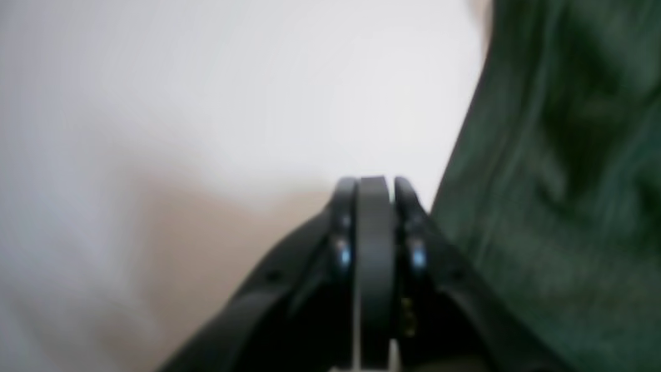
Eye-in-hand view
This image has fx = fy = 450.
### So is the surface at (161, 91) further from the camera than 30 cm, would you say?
no

